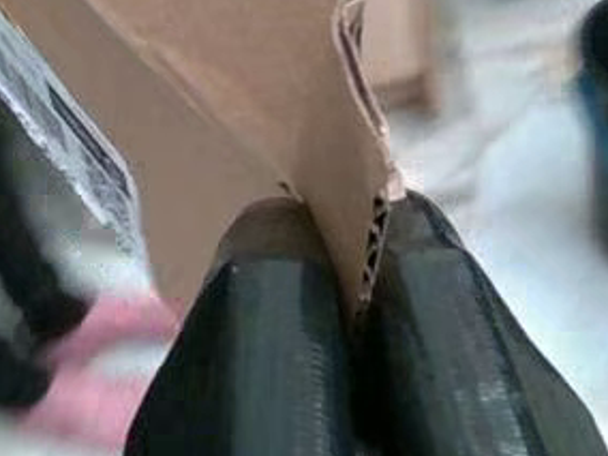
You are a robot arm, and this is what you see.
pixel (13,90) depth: 0.175 metres.
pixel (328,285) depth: 0.070 metres.
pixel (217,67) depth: 0.095 metres.
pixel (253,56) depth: 0.088 metres.
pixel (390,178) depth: 0.074 metres.
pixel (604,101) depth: 0.897 metres.
